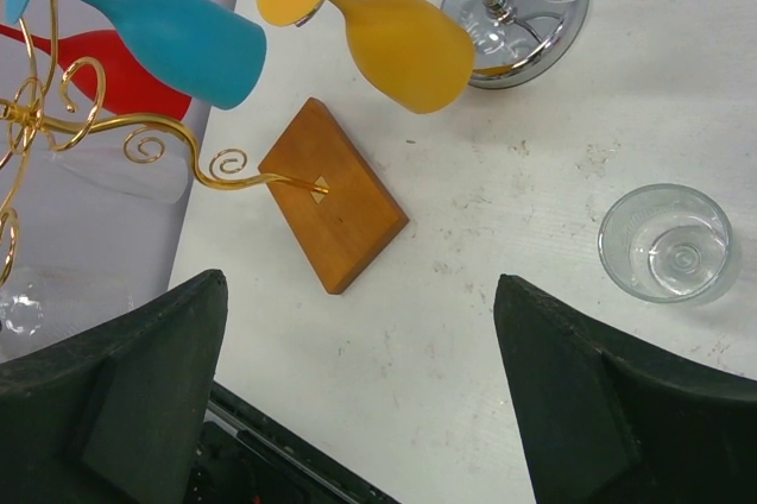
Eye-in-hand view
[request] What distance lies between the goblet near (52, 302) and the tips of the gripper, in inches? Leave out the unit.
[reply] 11.4
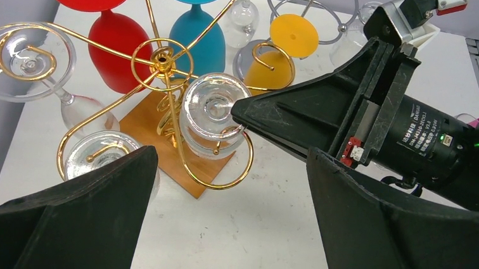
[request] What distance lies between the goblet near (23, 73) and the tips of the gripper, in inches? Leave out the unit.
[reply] 7.2
